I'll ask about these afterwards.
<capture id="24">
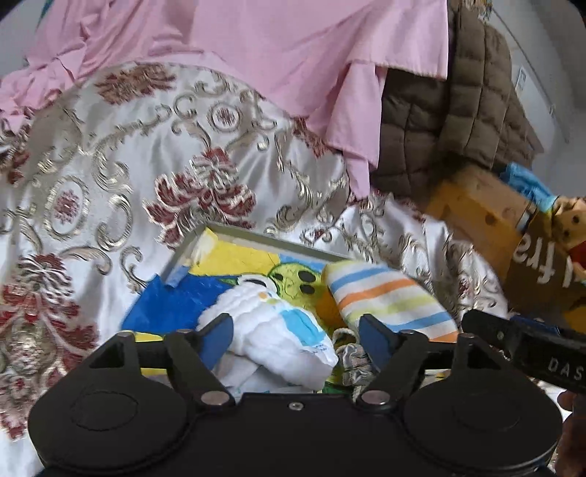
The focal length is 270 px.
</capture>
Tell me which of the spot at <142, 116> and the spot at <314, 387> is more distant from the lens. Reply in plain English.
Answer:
When the spot at <142, 116> and the spot at <314, 387> are compared by camera distance, the farther is the spot at <142, 116>.
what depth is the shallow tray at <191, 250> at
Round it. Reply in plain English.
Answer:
Measured from the camera, the shallow tray at <191, 250> is 0.33 m away.
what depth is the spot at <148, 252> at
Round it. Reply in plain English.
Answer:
The camera depth at the spot at <148, 252> is 0.33 m.
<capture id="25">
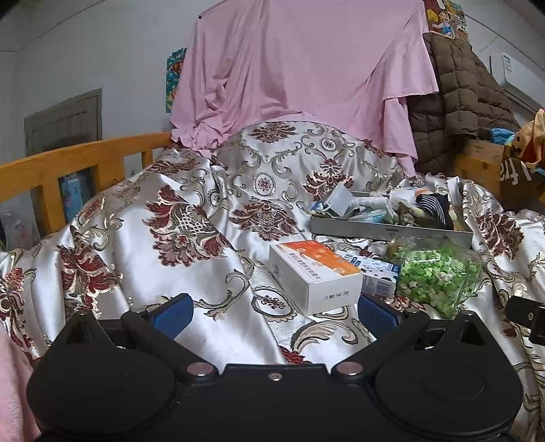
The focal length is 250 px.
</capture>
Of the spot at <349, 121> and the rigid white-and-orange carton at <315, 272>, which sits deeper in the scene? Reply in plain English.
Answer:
Checking the spot at <349, 121> against the rigid white-and-orange carton at <315, 272>, the farther from the camera turns out to be the spot at <349, 121>.
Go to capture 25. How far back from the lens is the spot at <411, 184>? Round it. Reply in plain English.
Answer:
Along the camera's viewing axis, the spot at <411, 184> is 0.83 m out.
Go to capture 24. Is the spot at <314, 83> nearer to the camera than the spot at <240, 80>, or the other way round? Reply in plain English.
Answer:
Comparing the spot at <240, 80> with the spot at <314, 83>, the nearer to the camera is the spot at <240, 80>.
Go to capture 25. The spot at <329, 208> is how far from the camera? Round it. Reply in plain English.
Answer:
The camera sees the spot at <329, 208> at a depth of 0.50 m.
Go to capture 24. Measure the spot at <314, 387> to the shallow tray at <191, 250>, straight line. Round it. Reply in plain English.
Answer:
From the spot at <314, 387> to the shallow tray at <191, 250> it is 0.24 m.
